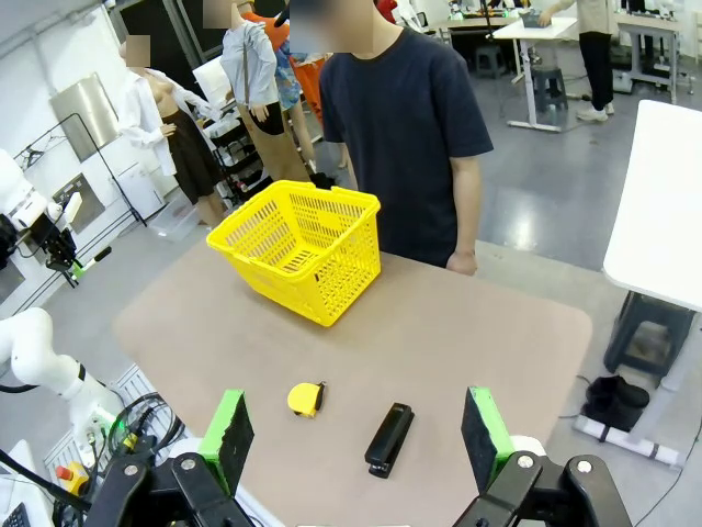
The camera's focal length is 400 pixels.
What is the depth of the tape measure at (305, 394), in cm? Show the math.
Real span ≈ 6.2 cm
Edges: (302, 415), (307, 382)
Apparent span = √((307 - 302)² + (415 - 382)²) = 33 px
Depth = focal length · real span / apparent span = 400 · 6.2 / 33 = 75.2 cm
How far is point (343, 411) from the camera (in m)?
0.71
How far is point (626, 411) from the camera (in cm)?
105.7
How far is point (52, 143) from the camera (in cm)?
312.8
